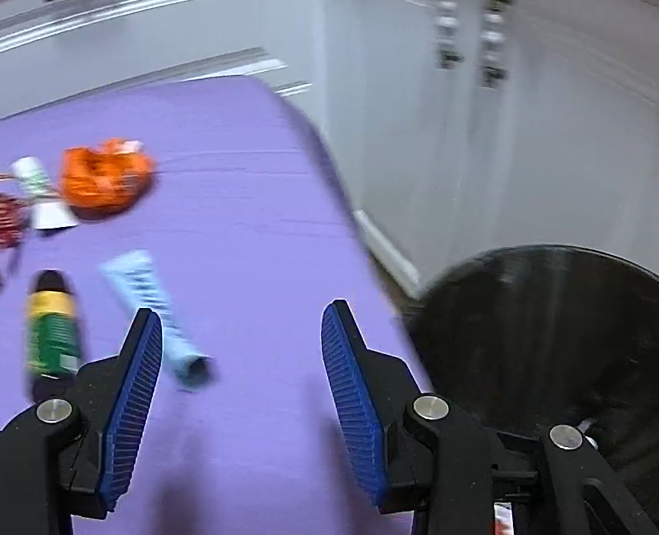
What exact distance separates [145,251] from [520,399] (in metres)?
0.32

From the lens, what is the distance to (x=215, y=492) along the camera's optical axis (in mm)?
146

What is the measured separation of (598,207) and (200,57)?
67.3 centimetres

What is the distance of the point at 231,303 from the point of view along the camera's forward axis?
20.8 centimetres

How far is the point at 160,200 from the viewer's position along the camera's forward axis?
262mm

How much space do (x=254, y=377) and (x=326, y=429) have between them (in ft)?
0.12

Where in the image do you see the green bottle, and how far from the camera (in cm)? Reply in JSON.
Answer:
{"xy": [56, 327], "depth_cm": 16.6}

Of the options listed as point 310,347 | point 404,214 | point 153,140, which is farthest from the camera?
point 404,214

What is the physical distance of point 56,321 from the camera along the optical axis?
0.554ft

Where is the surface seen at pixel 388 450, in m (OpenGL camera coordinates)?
(0.011, -0.032, -0.079)

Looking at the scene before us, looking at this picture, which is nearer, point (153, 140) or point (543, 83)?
point (153, 140)

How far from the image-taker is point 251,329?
198mm

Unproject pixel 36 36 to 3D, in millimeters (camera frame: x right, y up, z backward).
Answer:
(-454, 361, -568)

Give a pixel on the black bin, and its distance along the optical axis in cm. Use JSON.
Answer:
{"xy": [576, 393], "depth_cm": 37.6}

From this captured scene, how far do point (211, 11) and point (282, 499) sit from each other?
2.556 feet

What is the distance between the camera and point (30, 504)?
5.2 cm

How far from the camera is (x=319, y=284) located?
8.59 inches

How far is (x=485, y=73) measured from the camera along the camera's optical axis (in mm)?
513

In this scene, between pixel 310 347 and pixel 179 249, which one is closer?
pixel 310 347
